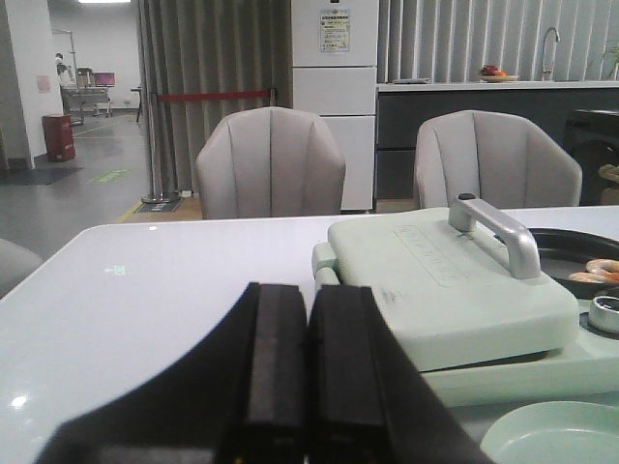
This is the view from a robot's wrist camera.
The point at <549, 409> or the point at <536, 235>, farther from camera?
=> The point at <536, 235>.
Estimate the distance from the camera to the point at <328, 170>.
=> Roughly 1.543 metres.
Give me the range from the camera to the point at <216, 372>.
=> Roughly 0.078 metres.
I'm checking: the point at <431, 184> further than 0.55 metres from the camera? (Y/N)
=> Y.
Can you estimate how far the point at <328, 170> is from the point at <361, 288>?
=> Roughly 1.439 metres.
